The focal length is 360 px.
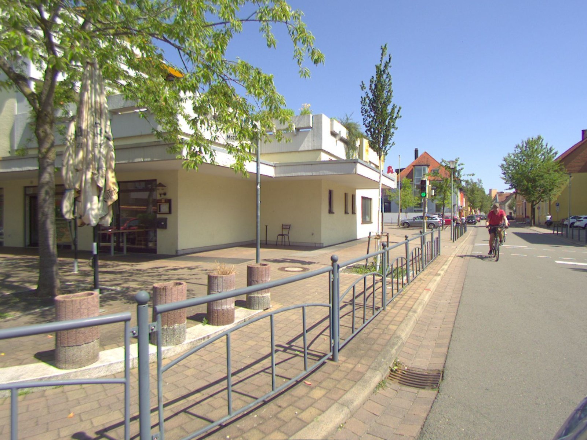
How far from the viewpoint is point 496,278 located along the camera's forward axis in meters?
8.42

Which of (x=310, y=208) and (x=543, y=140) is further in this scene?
(x=543, y=140)

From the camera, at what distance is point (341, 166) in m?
12.2

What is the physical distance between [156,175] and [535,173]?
4769 centimetres

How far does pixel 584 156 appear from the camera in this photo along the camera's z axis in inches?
1833

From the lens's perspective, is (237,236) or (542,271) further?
(237,236)

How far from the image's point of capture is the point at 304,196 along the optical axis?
15.1 meters

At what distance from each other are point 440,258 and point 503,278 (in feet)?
9.78

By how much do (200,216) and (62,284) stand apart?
5913 millimetres

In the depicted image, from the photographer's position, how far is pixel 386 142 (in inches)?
351

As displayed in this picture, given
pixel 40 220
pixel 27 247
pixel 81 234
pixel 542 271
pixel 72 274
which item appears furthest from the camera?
pixel 27 247

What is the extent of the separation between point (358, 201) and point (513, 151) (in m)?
39.9

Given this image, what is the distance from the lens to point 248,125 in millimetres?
5053

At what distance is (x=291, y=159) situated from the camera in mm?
15354

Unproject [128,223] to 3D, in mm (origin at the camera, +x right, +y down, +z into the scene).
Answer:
(-6704, 113, 15033)

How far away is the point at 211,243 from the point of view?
43.8ft

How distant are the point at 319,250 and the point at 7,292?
8.91 metres

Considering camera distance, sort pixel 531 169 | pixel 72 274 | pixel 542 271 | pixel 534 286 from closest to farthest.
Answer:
pixel 534 286
pixel 72 274
pixel 542 271
pixel 531 169

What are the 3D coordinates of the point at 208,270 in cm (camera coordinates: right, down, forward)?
(-202, 115, 873)

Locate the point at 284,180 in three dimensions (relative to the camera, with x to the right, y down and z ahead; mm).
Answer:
(-389, -1620, 15491)

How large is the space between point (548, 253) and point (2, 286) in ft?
54.8

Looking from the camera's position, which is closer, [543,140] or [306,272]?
[306,272]

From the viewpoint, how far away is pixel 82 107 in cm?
512
